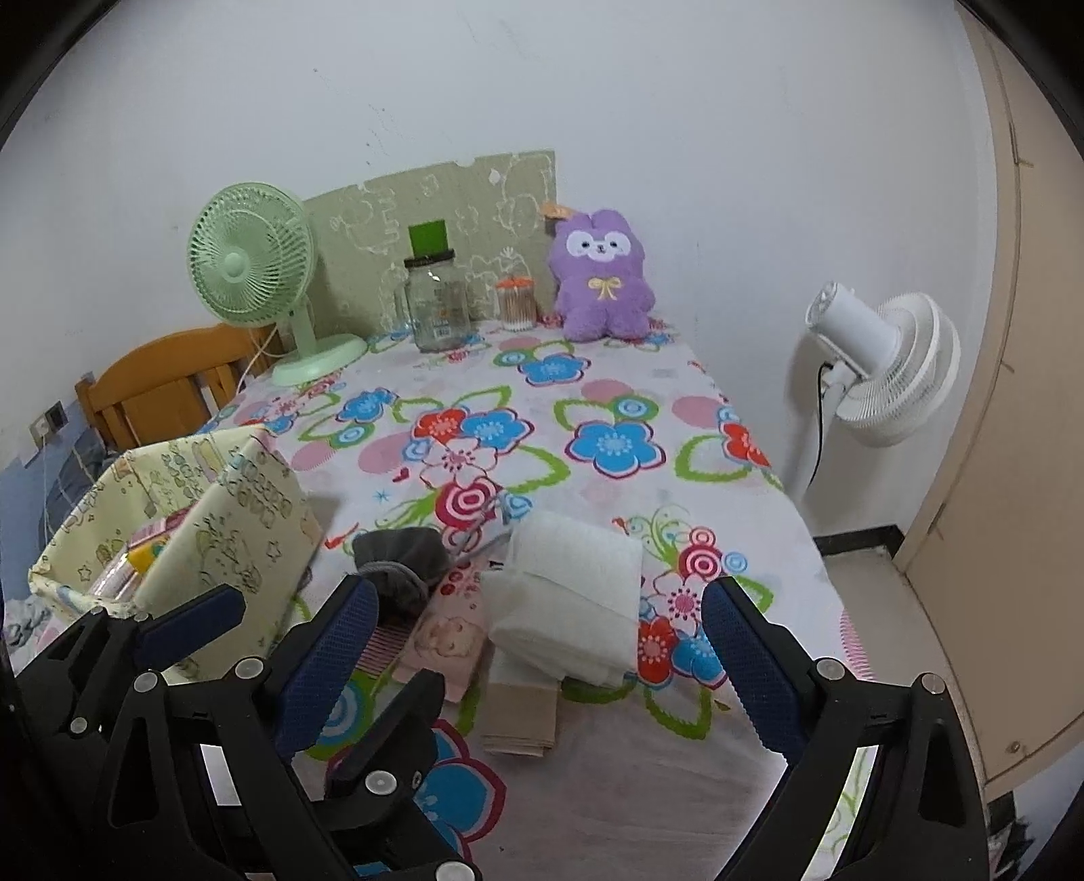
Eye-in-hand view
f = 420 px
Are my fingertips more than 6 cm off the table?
yes

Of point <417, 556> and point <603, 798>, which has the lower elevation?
point <603, 798>

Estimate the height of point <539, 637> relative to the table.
~4.2 cm

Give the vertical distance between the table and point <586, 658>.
~2.3 cm

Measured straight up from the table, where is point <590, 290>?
~6.9 cm

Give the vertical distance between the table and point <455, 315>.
~4.7 cm

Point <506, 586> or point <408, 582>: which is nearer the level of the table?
point <408, 582>

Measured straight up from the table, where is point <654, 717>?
~0.0 cm

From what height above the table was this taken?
~19.3 cm

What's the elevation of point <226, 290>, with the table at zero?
~18.0 cm

